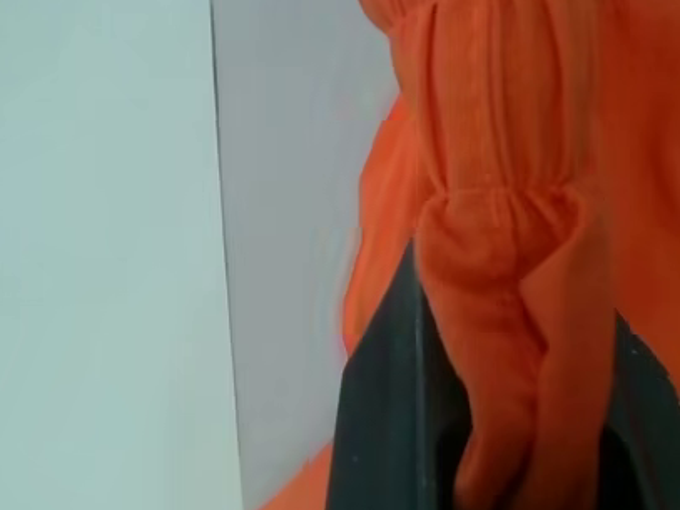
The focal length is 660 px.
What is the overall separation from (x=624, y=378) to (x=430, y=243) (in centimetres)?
2.3

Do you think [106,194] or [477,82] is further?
[106,194]

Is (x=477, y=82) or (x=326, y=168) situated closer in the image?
(x=477, y=82)

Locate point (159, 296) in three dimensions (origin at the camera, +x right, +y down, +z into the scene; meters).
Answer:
(-0.090, 0.020, 0.350)

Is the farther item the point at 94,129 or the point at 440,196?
the point at 94,129

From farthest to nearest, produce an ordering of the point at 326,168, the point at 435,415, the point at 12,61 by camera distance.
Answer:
the point at 12,61, the point at 326,168, the point at 435,415

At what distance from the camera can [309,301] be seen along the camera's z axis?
11.83 inches

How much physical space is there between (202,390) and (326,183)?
0.371 ft

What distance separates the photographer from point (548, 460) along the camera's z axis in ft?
0.20

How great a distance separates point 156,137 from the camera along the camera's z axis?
376 millimetres

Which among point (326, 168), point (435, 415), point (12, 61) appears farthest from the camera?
point (12, 61)

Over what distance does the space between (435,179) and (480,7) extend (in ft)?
0.06

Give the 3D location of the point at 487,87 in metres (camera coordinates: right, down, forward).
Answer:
(0.014, -0.016, 0.063)

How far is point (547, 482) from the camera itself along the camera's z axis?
6.1cm

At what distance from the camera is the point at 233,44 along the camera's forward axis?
36.4 centimetres

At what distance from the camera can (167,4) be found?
396 millimetres

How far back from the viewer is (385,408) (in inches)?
2.46

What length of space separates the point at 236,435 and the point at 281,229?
0.311 feet

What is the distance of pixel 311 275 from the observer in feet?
0.99

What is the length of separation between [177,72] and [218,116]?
45 millimetres

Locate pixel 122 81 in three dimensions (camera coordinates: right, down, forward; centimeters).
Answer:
(-12.8, -10.3, 40.0)

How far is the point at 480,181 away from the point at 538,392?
0.81 inches

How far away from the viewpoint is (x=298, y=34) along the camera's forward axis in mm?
343
